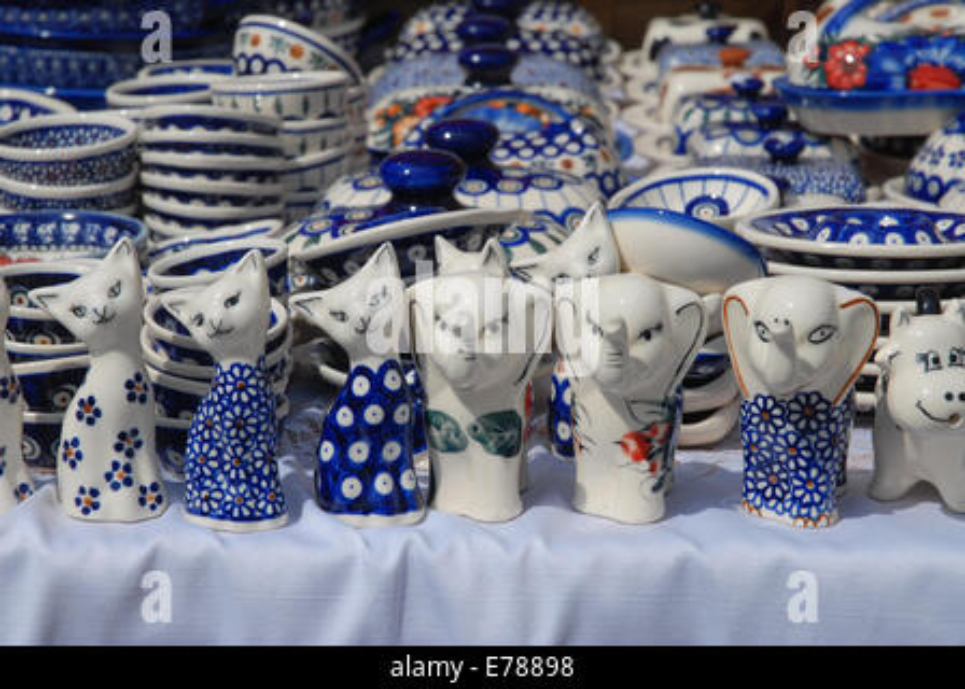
Prompt: How long does the ceramic elephant figurine at (795, 390) measure from end to end?
A. 11.6 cm
B. 16.7 cm
Response: A.

Prompt: What is the longest measurement of the ceramic cat figurine at (108, 397)?
A. 7.1 cm
B. 43.4 cm
C. 23.7 cm
D. 12.9 cm
Response: D.

Prompt: How far from the camera would you say the blue polka dot cat figurine at (367, 399) is?
A. 280.8 cm
B. 54.8 cm
C. 94.5 cm
D. 162.9 cm
Response: C.

Prompt: Estimate the distance from the camera to the ceramic elephant figurine at (795, 390).
A. 56.8 cm
B. 34.5 cm
C. 93.6 cm
D. 20.9 cm
Response: C.

